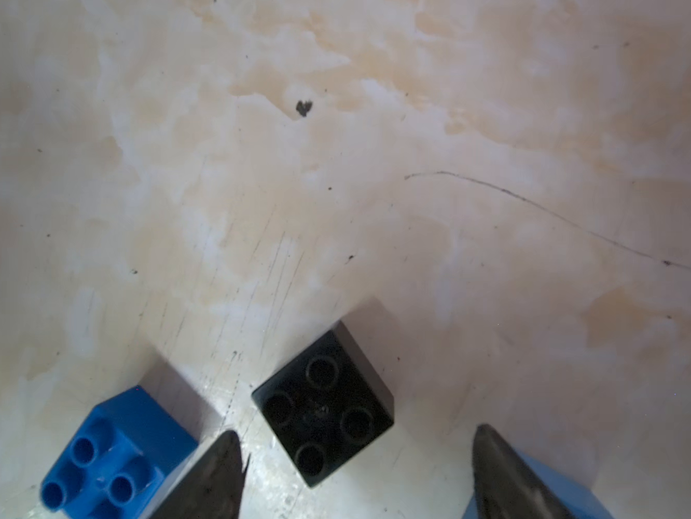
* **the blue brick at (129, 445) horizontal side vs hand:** left
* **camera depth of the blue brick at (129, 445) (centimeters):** 10.8
